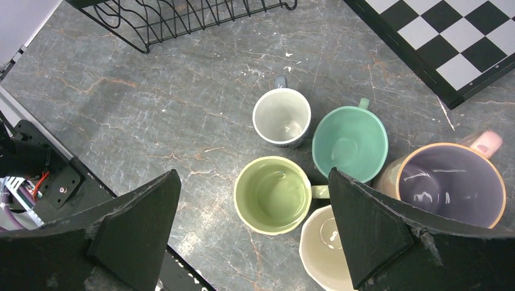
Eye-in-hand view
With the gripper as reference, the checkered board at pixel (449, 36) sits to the right.
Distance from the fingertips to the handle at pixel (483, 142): twenty-four centimetres.
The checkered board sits thirty-three centimetres from the camera.
